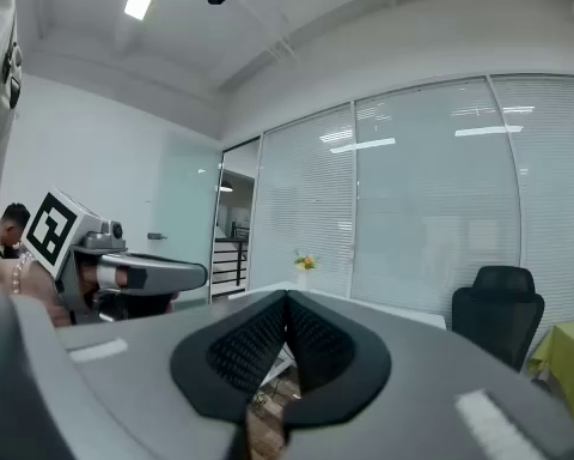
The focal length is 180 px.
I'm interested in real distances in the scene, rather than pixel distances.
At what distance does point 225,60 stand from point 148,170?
5.947ft

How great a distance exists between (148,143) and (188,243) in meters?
1.40

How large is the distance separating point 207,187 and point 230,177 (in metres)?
0.48

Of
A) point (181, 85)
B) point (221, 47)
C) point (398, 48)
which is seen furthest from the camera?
point (181, 85)

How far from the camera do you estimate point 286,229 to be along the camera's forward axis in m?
1.63

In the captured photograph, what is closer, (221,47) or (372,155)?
(372,155)

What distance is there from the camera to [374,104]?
1.11 m

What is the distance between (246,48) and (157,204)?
89.34 inches

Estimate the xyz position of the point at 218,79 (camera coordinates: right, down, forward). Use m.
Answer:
(-1.069, -2.247, 2.071)

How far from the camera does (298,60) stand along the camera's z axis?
1.59 metres

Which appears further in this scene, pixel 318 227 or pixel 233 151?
pixel 233 151

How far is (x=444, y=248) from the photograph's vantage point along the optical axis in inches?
34.10

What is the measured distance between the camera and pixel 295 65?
1614 millimetres

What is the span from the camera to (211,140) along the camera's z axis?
2380 mm

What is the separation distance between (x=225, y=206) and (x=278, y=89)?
1.87 m

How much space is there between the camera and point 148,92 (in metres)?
1.59

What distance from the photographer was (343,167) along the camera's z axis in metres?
1.30

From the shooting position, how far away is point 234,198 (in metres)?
2.84

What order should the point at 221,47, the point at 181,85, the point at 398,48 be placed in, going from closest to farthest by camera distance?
the point at 398,48
the point at 221,47
the point at 181,85

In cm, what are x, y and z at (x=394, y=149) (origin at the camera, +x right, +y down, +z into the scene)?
(74.0, -53.2, 104.7)

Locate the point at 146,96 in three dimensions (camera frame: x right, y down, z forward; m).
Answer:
(-1.859, -1.660, 1.588)

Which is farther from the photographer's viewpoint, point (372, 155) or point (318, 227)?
point (318, 227)

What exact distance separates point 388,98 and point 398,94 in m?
0.09
